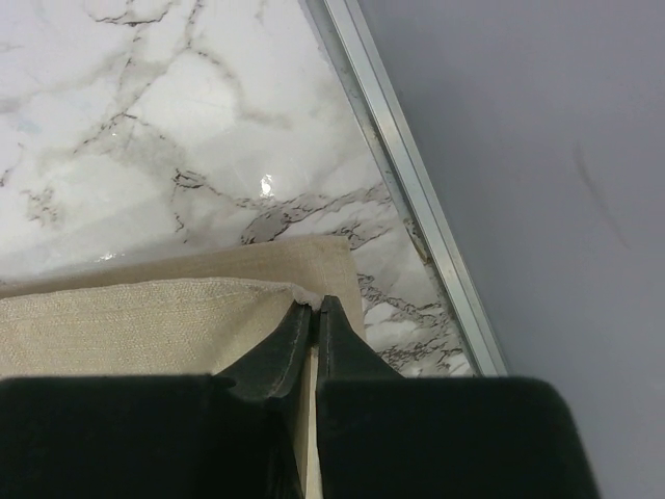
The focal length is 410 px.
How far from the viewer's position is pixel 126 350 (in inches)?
7.05

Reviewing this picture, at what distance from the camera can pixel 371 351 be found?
0.307 ft

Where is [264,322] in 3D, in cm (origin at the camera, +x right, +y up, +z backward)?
(-3.1, -3.1, -17.6)

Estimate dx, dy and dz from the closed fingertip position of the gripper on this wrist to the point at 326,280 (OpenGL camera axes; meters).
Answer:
(0.002, 0.005, -0.058)

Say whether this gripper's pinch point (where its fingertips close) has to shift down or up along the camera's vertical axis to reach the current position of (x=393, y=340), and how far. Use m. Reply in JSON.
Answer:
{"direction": "down", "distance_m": 0.029}

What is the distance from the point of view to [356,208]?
209 mm

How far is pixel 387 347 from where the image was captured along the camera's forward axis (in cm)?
22.5

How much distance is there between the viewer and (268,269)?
20.0 cm

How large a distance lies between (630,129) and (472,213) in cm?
9.7

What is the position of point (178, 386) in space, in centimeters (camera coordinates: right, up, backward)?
(-1.3, -1.1, -3.4)

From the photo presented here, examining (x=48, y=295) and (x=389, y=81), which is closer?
(x=48, y=295)

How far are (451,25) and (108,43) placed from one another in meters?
0.146

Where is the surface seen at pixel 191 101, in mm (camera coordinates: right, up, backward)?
(-65, 68, -183)

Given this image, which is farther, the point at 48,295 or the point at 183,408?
the point at 48,295

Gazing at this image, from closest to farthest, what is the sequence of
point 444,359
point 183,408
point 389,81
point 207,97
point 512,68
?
point 183,408 → point 512,68 → point 207,97 → point 389,81 → point 444,359

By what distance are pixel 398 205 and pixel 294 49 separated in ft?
0.305

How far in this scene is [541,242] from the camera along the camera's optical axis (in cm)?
18.7

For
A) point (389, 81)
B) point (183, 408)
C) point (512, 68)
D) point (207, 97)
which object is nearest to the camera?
point (183, 408)

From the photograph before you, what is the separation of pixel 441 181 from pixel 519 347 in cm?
10.8

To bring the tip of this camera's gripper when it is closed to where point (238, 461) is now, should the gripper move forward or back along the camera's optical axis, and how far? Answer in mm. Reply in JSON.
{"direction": "back", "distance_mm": 104}

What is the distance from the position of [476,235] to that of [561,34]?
111 millimetres

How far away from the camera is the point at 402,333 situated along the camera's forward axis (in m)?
0.226

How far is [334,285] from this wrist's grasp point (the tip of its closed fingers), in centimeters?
5.9

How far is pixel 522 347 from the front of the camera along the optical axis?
23.5 cm

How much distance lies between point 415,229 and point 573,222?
78 millimetres

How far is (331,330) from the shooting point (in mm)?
108
